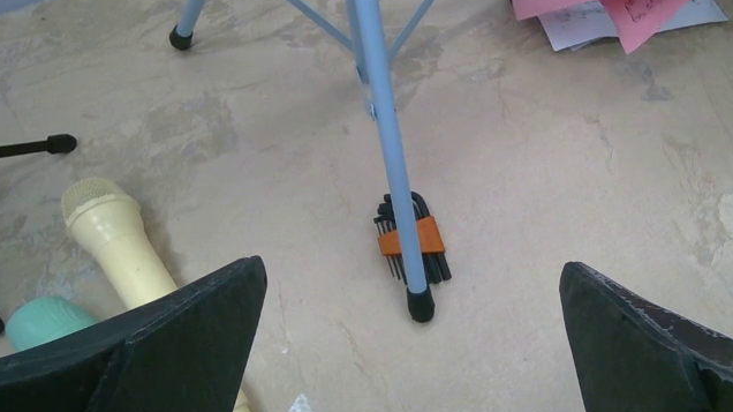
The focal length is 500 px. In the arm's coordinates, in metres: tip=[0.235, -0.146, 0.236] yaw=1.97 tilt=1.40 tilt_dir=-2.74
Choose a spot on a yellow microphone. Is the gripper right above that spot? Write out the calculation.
Yellow microphone: pixel (101, 211)
Where the gripper would land: (424, 399)
Gap right in the picture ≈ -0.237 m
Gap up in the picture ≈ 0.117 m
Picture right, in the arm's axes = (cos(yaw), sin(yaw)) = (cos(1.97), sin(1.97)) = (-0.389, 0.921)
Picture up, in the arm's axes = (-sin(yaw), cos(yaw)) = (-0.921, -0.389)
Move = gap right · picture right + gap up · picture up = -0.237 · (-0.389, 0.921) + 0.117 · (-0.921, -0.389) = (-0.016, -0.264) m
New position = tip + move = (0.235, -0.146) + (-0.016, -0.264) = (0.219, -0.410) m
Length of the move = √((-0.016)² + (-0.264)²) = 0.264 m
Lined up (within 0.02 m)? 0.264 ≥ 0.02, so no
